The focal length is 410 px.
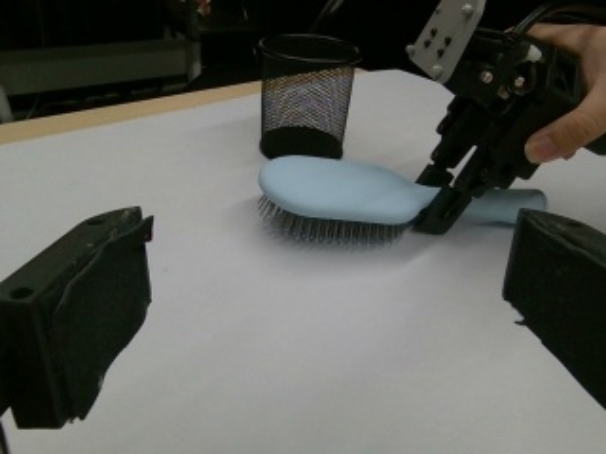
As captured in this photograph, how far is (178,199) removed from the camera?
0.323 meters

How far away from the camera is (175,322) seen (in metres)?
0.227

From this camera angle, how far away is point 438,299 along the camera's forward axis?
0.861 feet

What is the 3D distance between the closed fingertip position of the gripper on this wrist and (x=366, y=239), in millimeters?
198

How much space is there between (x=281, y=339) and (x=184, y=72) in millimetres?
1839

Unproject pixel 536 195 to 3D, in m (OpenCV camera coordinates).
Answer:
(0.183, -0.024, 0.320)

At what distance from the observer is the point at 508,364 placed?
0.745ft

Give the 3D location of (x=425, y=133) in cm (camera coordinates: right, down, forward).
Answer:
(14.4, -11.1, 48.5)

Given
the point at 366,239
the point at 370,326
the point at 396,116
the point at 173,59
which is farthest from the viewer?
the point at 173,59

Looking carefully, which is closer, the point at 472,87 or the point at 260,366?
the point at 260,366

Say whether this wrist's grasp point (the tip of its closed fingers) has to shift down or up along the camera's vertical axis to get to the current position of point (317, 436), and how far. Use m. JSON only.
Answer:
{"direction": "down", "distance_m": 0.092}

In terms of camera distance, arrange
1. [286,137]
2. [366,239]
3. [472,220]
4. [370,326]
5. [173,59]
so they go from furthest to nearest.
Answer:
[173,59] → [286,137] → [472,220] → [366,239] → [370,326]

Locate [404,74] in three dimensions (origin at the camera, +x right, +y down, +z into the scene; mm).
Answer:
(168, -253, 681)

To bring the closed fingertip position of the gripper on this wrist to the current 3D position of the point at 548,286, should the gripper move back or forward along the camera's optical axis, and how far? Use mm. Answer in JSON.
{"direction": "back", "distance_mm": 27}

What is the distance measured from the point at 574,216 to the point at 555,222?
335mm

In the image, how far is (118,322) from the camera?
0.083 metres

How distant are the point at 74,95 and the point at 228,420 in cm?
215.5

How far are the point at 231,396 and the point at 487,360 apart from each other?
0.140 meters

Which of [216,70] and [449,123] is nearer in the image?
[449,123]

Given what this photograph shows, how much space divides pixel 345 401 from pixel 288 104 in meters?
0.244

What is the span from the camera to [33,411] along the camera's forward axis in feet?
0.221

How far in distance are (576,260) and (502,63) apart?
19.6 cm

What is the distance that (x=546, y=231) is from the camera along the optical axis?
0.278 ft

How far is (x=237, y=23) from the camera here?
2038 millimetres

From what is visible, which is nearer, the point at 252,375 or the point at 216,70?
the point at 252,375

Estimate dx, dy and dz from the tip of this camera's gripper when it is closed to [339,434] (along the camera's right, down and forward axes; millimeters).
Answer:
(7, 92, 74)

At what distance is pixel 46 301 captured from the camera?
6.3 centimetres
